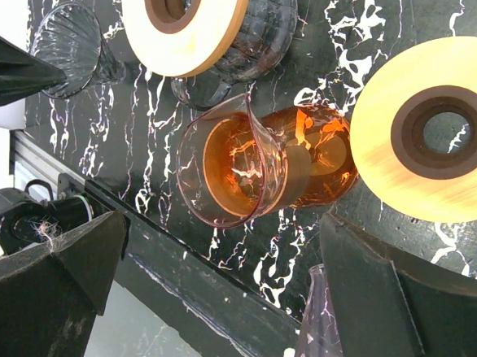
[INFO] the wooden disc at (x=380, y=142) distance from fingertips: 156 millimeters
